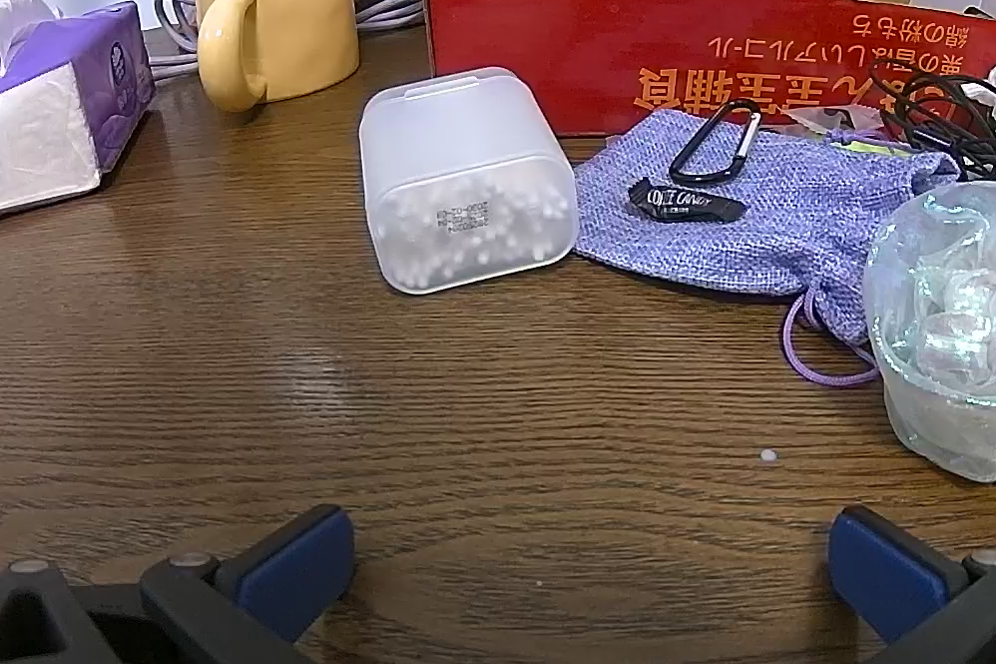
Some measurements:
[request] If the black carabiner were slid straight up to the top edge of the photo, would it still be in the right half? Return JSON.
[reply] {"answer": "yes"}
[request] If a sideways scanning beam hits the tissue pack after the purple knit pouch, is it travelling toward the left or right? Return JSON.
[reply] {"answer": "left"}
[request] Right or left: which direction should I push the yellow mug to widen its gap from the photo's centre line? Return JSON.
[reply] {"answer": "left"}
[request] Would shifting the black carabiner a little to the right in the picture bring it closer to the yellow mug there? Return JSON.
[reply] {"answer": "no"}
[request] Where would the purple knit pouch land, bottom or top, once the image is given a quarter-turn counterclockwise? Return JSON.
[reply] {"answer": "top"}
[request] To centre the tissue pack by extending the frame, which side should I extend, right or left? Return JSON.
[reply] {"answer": "left"}
